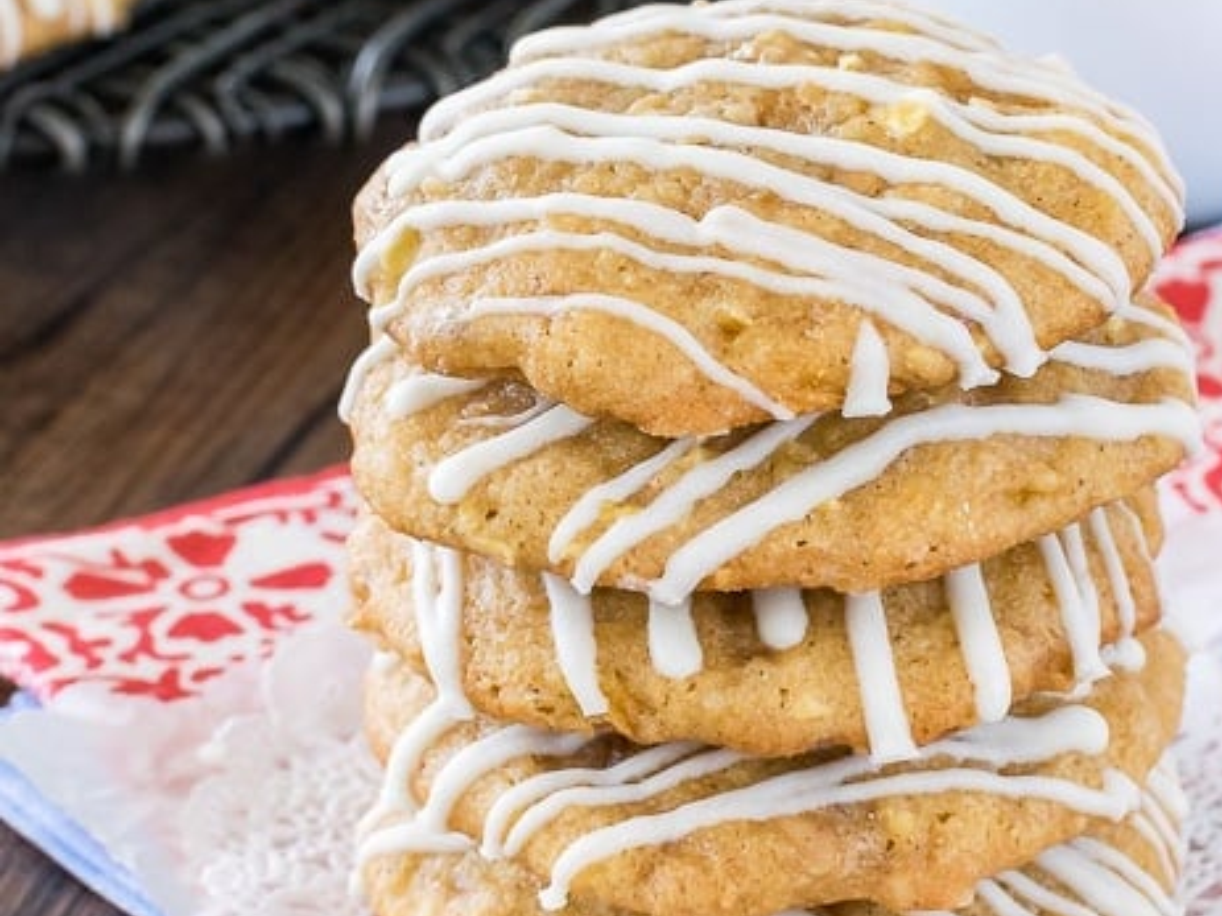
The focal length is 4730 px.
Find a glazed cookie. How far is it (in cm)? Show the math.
Pixel: (774, 471)
Edge pixels: (362, 487), (1194, 447)
Apparent span = √((1194 − 362)² + (487 − 447)²) = 833 px
Real span ≈ 7.3 cm
Distance = focal length × real span ÷ apparent span = 4730 × 7.3 ÷ 833 = 41.5 cm
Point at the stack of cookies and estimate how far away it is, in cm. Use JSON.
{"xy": [774, 539], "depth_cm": 40.6}
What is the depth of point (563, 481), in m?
0.41
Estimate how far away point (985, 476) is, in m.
0.41
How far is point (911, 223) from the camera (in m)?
0.41
